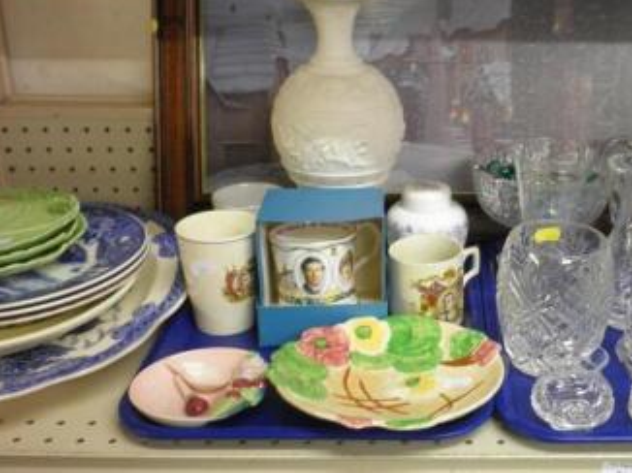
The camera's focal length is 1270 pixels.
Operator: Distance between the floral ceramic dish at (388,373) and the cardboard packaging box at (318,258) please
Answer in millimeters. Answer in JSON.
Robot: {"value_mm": 113}
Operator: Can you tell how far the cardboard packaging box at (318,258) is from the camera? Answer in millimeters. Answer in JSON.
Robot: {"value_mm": 1073}
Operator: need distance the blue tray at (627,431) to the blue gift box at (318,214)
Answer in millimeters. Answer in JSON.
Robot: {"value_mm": 310}
